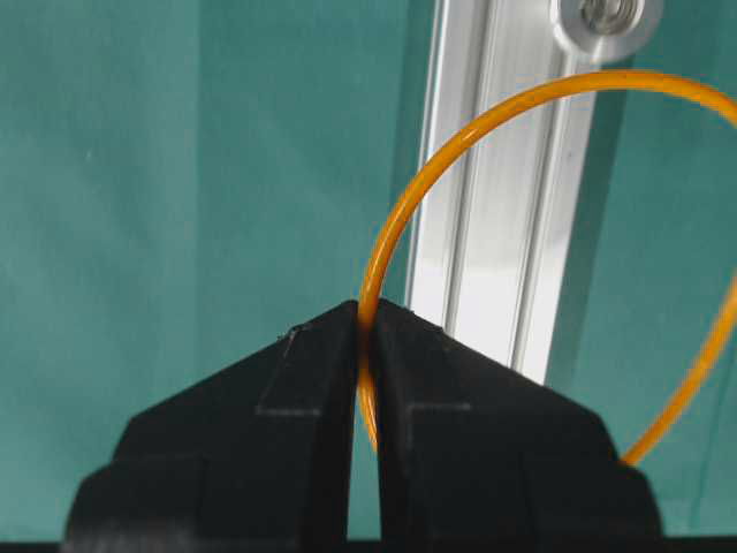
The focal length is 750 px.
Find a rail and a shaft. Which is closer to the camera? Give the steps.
Rail: pixel (507, 230), depth ≈ 29.2 cm
Shaft: pixel (605, 17), depth ≈ 22.6 cm
Comparison: 22.6 < 29.2
Closer: shaft
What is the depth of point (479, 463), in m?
0.076
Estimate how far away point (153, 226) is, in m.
0.313
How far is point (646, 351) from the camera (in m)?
0.351
